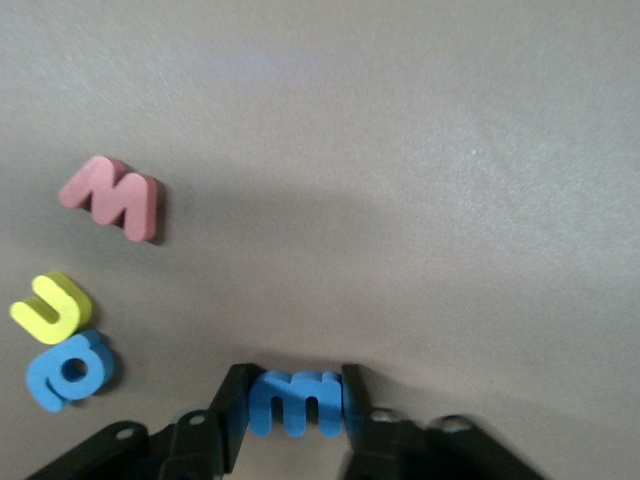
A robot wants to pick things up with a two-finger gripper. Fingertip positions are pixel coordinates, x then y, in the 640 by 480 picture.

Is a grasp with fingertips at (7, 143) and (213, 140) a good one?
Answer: No

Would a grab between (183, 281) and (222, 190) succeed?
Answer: No

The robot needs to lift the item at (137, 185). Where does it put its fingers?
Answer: [[96, 248], [141, 138]]

